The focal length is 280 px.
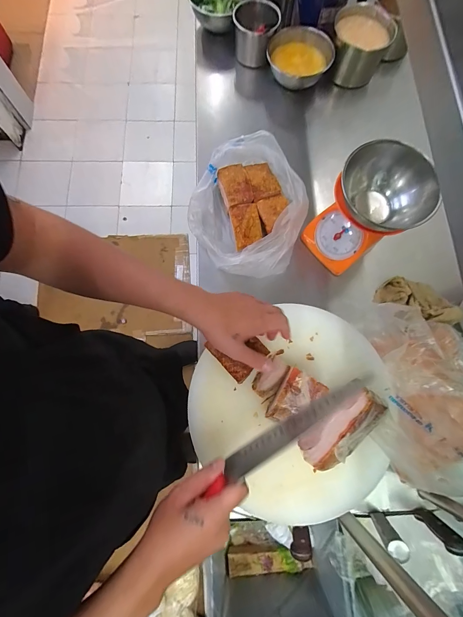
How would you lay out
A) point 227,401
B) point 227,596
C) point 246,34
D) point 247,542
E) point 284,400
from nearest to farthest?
point 284,400 < point 227,401 < point 246,34 < point 227,596 < point 247,542

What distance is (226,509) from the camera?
327 millimetres

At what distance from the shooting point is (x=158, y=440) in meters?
0.372

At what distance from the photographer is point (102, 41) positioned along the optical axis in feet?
6.834

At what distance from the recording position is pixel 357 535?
41.4cm

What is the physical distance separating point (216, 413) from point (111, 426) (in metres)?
0.219

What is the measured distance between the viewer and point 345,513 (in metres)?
0.455

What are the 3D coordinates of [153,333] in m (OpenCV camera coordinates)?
(-0.408, 0.135, 1.485)

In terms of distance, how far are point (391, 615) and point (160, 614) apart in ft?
2.987

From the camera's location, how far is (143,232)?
66.87 inches

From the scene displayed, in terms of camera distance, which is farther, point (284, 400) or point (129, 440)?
point (284, 400)

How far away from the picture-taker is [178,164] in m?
1.771

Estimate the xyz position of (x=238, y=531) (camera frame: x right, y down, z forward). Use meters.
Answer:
(0.024, 0.794, 0.994)

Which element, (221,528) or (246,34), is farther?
(246,34)

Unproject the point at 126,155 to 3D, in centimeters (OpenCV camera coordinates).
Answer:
(-65.5, -95.4, 179.6)

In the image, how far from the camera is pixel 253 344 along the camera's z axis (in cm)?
44.6

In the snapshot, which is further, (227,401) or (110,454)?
(227,401)

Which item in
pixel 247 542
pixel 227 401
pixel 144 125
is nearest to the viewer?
pixel 227 401

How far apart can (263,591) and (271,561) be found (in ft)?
0.285

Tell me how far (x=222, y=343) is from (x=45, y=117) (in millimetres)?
2319

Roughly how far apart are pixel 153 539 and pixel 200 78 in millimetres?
1062

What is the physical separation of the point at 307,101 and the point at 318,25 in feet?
0.618

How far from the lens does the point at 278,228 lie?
584mm
